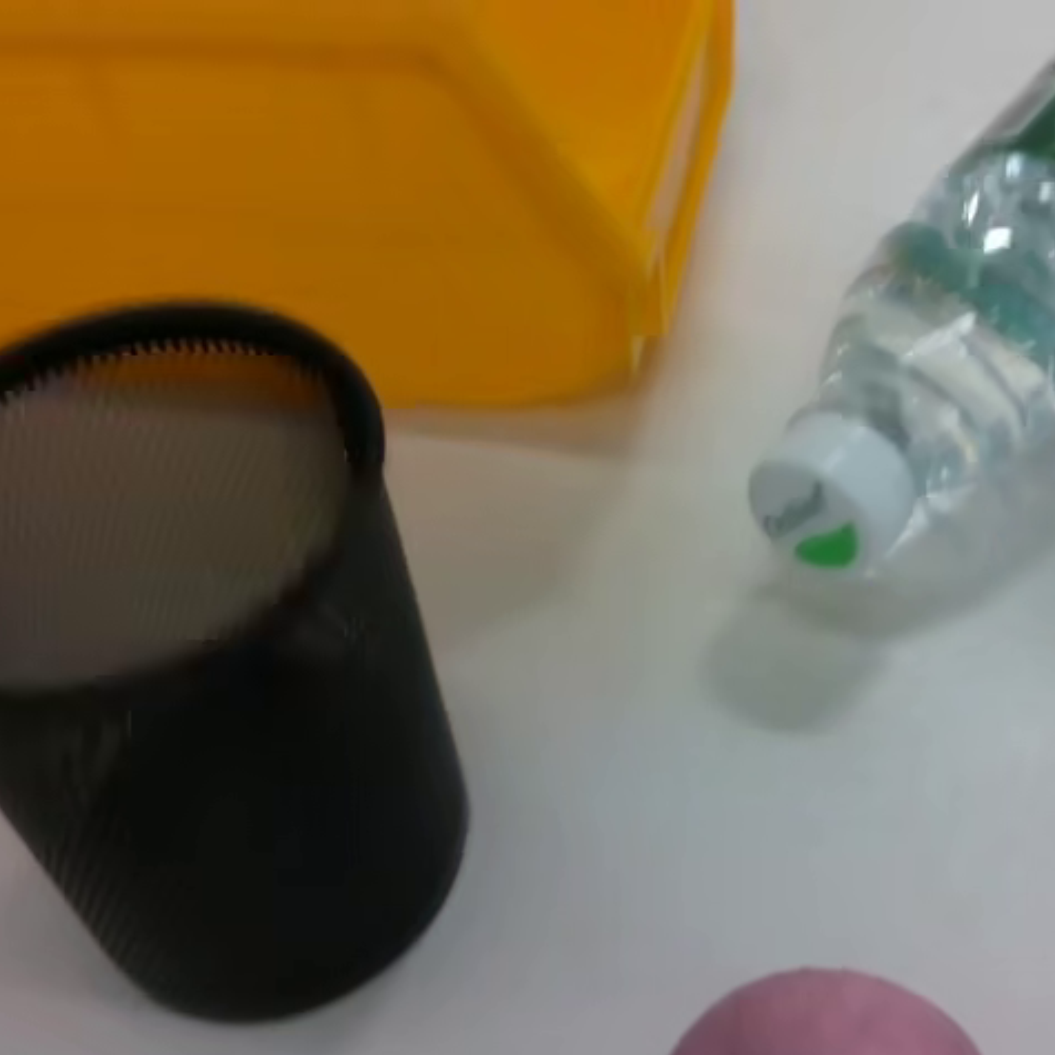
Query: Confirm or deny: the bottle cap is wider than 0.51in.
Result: Yes
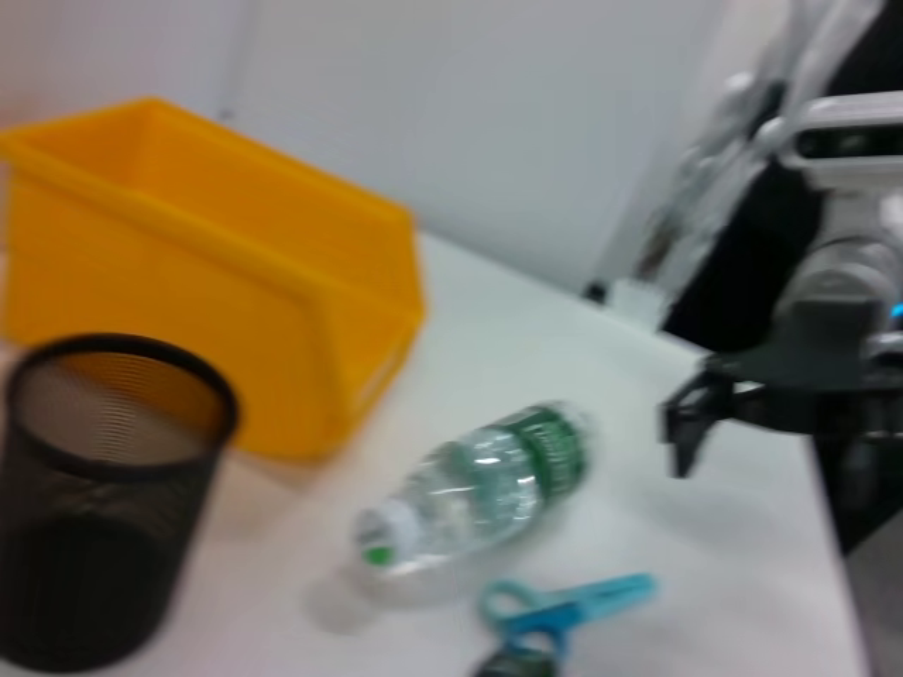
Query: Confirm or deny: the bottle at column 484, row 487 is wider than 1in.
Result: Yes
